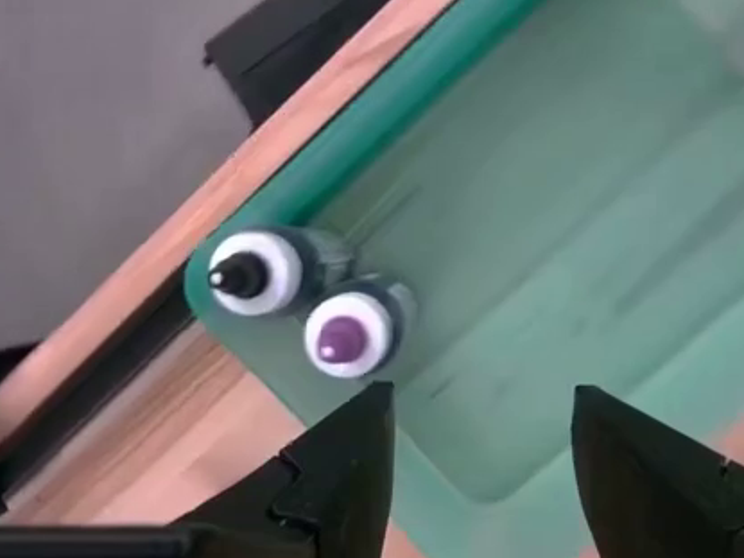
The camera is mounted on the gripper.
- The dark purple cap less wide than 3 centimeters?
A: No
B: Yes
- B
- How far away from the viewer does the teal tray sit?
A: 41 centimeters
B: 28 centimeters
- B
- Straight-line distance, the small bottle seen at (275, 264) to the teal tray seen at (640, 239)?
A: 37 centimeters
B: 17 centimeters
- B
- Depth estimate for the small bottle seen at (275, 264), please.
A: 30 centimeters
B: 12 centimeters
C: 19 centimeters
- C
